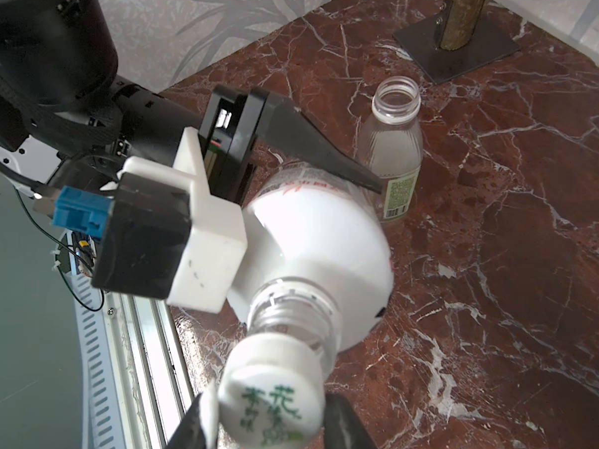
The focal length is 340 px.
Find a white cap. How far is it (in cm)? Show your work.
Pixel: (270, 387)
Opposite edges: (218, 394), (323, 394)
Size in the image = 323 - 218 = 105 px
Actual size ≈ 2.6 cm
Depth = focal length × actual size / size in the image = 340 × 2.6 / 105 = 8.4 cm
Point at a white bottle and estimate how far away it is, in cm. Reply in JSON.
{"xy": [390, 134], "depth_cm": 31.0}
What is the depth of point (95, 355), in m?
0.46
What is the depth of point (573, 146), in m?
0.44
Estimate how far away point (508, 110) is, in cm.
48.8
